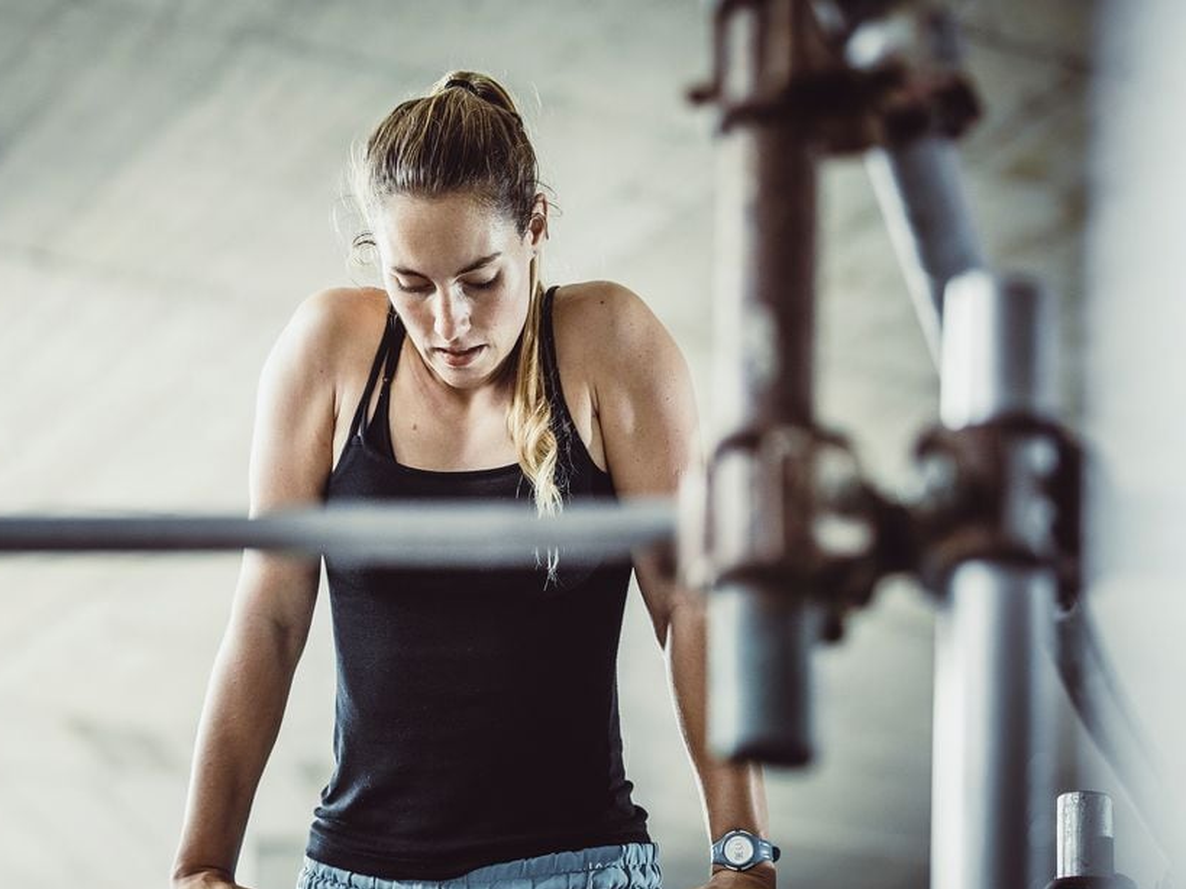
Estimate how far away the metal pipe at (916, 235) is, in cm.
268.5
